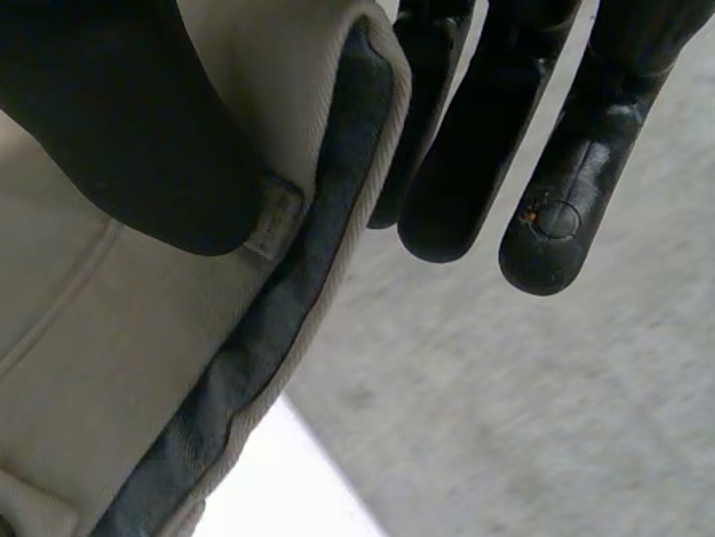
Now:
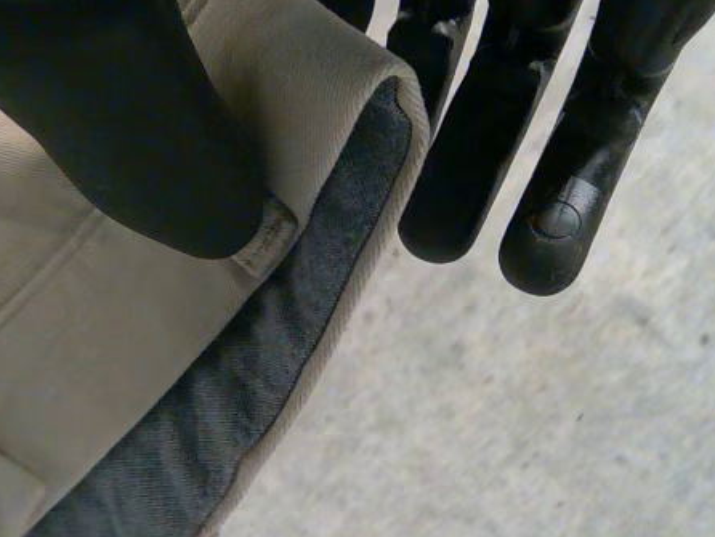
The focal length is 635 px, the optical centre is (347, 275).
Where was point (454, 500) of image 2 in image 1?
[577, 355]
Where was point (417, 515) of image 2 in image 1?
[537, 367]
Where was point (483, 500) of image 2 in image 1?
[607, 356]
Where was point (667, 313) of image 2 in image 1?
out of view
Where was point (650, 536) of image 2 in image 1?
out of view
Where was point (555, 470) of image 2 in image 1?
[687, 330]
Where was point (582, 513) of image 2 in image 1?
[713, 374]
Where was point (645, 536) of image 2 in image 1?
out of view
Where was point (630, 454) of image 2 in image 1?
out of view
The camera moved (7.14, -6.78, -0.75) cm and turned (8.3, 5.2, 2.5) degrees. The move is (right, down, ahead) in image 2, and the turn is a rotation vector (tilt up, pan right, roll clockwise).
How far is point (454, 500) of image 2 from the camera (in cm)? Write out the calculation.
In image 1: (577, 355)
Lens distortion: small
Without the rotation = (577, 355) rotated by (-8.3, -5.2, -2.5) degrees = (524, 438)
Parallax in x = 524 - 454 = 70 px
Pixels from centre = 524 - 347 = 177 px
Depth = (focal length * move right - pixels from centre * move ahead) / parallax = (635 * 7.14 - 177 * (-0.75)) / 70 = (4533.9 - (-132.75)) / 70 = 4666.65 / 70 = 66.7 cm
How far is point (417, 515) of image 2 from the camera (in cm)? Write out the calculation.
In image 1: (537, 367)
Lens distortion: small
Without the rotation = (537, 367) rotated by (-8.3, -5.2, -2.5) degrees = (486, 453)
Parallax in x = 486 - 417 = 69 px
Pixels from centre = 486 - 347 = 139 px
Depth = (focal length * move right - pixels from centre * move ahead) / parallax = (635 * 7.14 - 139 * (-0.75)) / 69 = (4533.9 - (-104.25)) / 69 = 4638.15 / 69 = 67.2 cm
